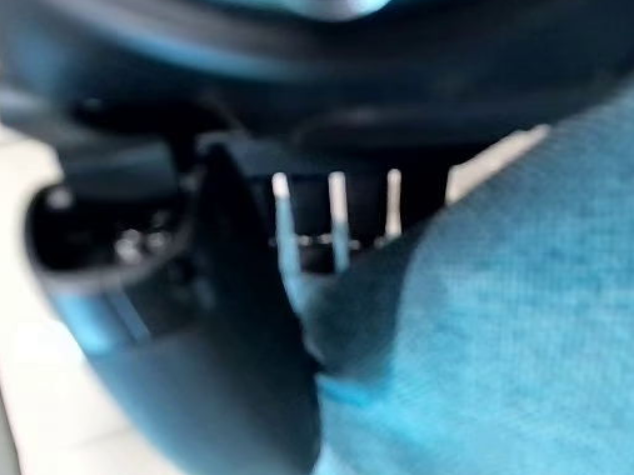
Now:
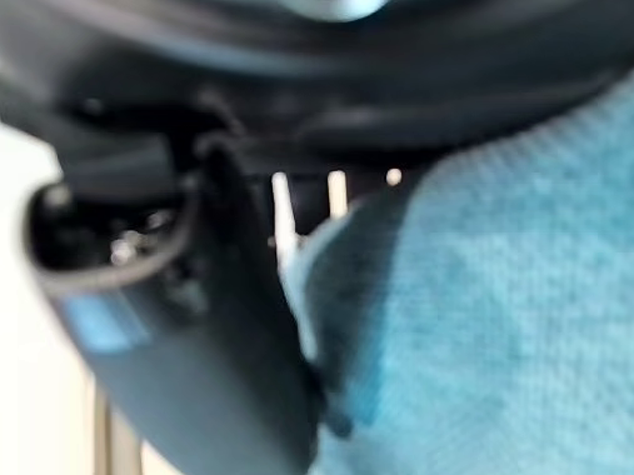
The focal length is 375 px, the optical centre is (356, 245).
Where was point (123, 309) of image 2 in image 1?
moved
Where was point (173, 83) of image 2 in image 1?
on the gripper
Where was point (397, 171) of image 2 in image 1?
on the gripper
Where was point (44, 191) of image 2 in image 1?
on the gripper
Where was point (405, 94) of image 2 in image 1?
on the gripper
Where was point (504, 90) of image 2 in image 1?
on the gripper
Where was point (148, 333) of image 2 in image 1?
moved
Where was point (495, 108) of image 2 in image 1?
on the gripper
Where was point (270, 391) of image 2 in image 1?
on the gripper
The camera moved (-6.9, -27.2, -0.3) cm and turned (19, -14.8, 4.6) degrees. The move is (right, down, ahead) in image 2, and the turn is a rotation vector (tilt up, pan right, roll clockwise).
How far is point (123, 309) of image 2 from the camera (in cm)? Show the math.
Same point in image 1: it moved, so can't triangulate
Depth by eye ~ 5.6 cm
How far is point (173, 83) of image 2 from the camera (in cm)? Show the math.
Same point in image 1: it moves with the camera, so can't triangulate
Depth by eye ~ 5.2 cm
